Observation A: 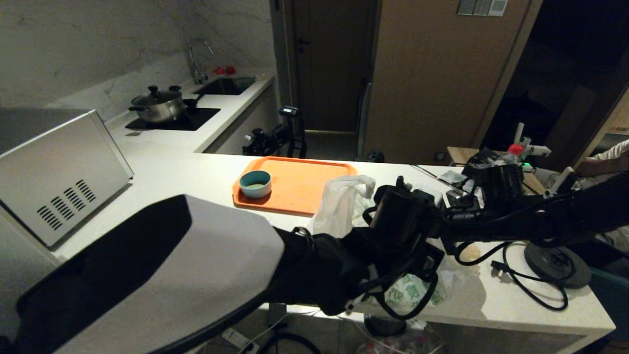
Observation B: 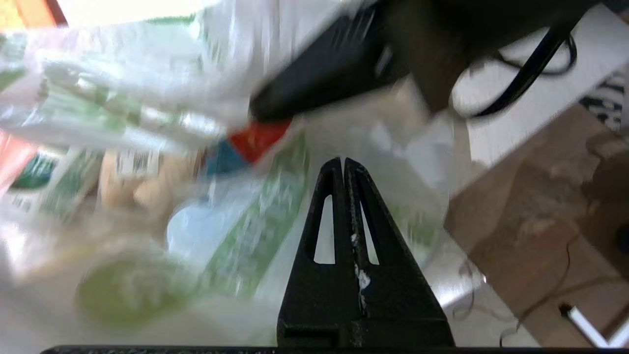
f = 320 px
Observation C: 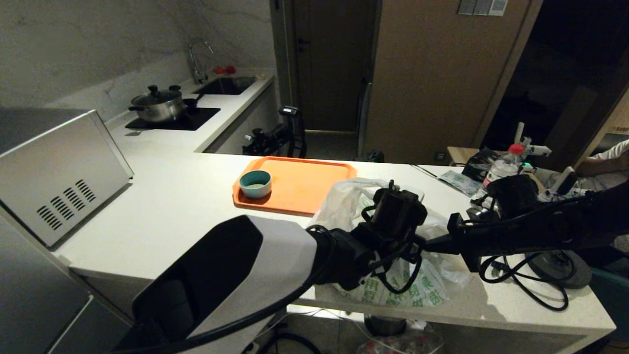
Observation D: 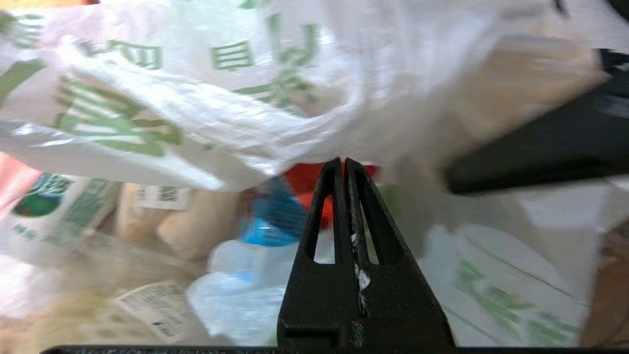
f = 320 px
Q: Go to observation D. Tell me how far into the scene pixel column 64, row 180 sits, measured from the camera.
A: 8.9 in.
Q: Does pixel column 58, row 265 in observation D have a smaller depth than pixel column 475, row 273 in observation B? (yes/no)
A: Yes.
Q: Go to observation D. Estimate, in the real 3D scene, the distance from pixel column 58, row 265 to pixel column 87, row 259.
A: 0.7 in.
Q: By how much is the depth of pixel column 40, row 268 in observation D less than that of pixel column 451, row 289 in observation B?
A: 33.6 in.
